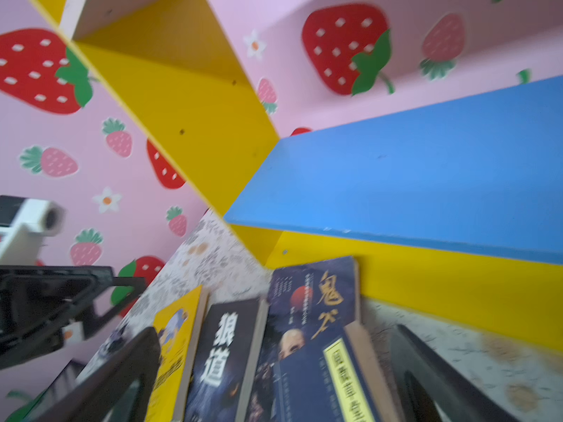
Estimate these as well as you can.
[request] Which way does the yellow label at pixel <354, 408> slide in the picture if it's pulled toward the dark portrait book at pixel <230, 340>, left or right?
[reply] left
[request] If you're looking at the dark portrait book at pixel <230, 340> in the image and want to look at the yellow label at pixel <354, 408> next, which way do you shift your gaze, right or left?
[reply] right
